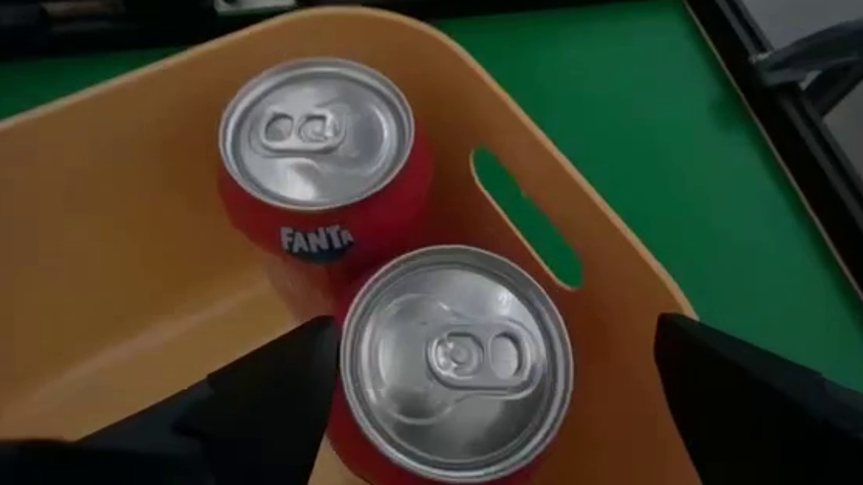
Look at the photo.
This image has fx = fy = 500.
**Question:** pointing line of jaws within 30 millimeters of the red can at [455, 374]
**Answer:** yes

